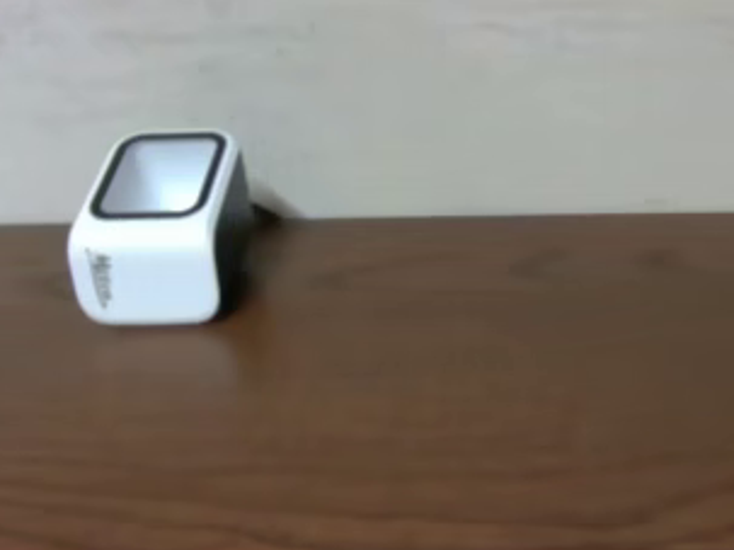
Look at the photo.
In camera coordinates, the point at (83, 291) has a depth of 0.497m.
The distance from the point at (335, 354) to the point at (640, 299) is 0.192m.
Of the point at (274, 471) and the point at (701, 243), the more distant from the viewpoint is the point at (701, 243).
Seen from the camera, the point at (640, 299) lies at a depth of 0.476m.
The point at (335, 354) lies at roughly 0.458m from the camera.
